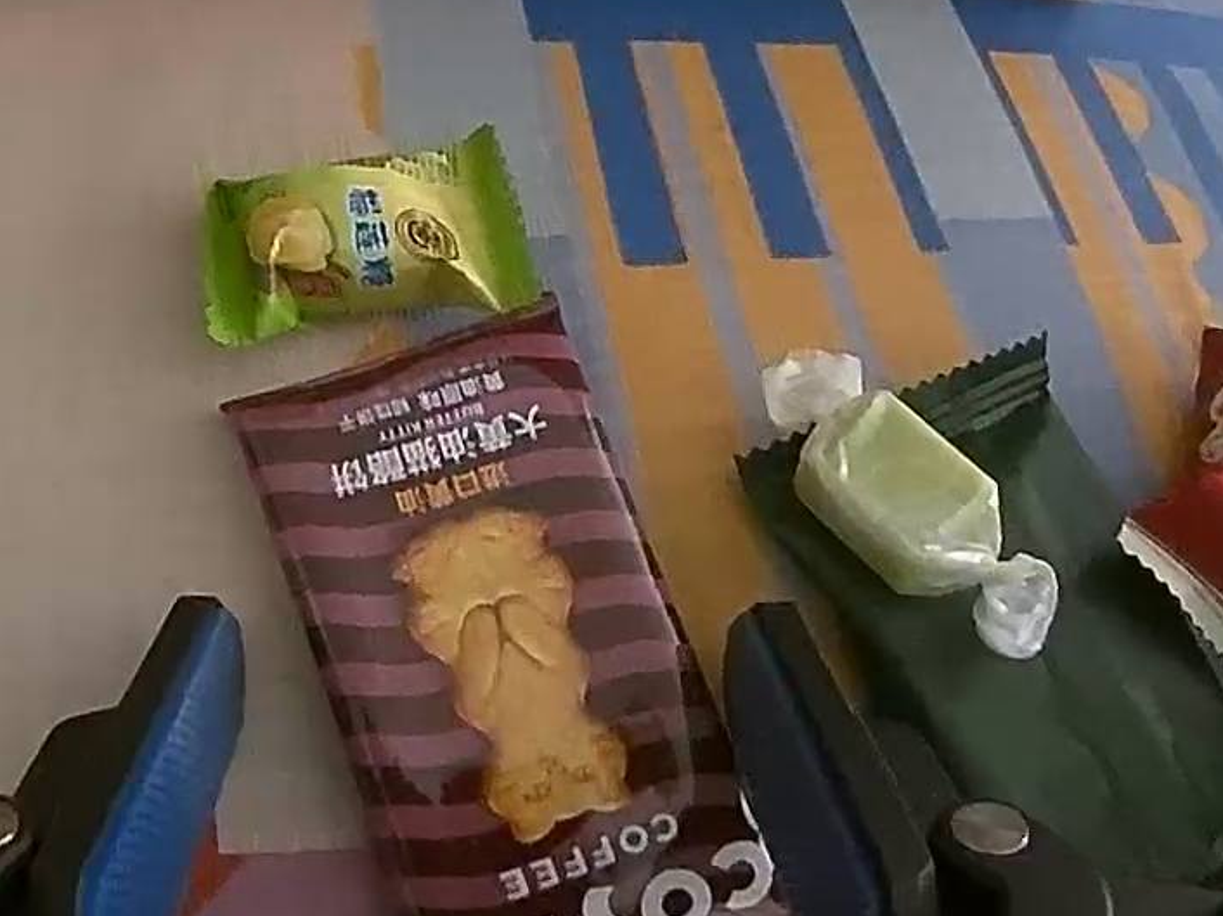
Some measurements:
Query: Scanned at equal distance, which of the maroon Costa Coffee biscuit packet located at 518,695 or the yellow-green packet located at 317,243 would fill more pixels of a time-of-flight sensor's image?
(A) the maroon Costa Coffee biscuit packet
(B) the yellow-green packet
Result: A
Query: With x counting up from the image's left edge, would assigning the maroon Costa Coffee biscuit packet located at 518,695's x to the yellow-green packet located at 317,243 by mistake give an x that is too small or too large?
(A) too large
(B) too small
Result: A
Query: If a tool sweeps the maroon Costa Coffee biscuit packet located at 518,695 rightward in the camera image, does the maroon Costa Coffee biscuit packet located at 518,695 get closer to the yellow-green packet located at 317,243?
(A) no
(B) yes
Result: A
Query: Scrolling through this picture from its upper end, which of the yellow-green packet located at 317,243 or the maroon Costa Coffee biscuit packet located at 518,695 do you come across first?
(A) the maroon Costa Coffee biscuit packet
(B) the yellow-green packet
Result: B
Query: At the same range, which of the maroon Costa Coffee biscuit packet located at 518,695 or the yellow-green packet located at 317,243 would return more points to a depth camera?
(A) the maroon Costa Coffee biscuit packet
(B) the yellow-green packet
Result: A
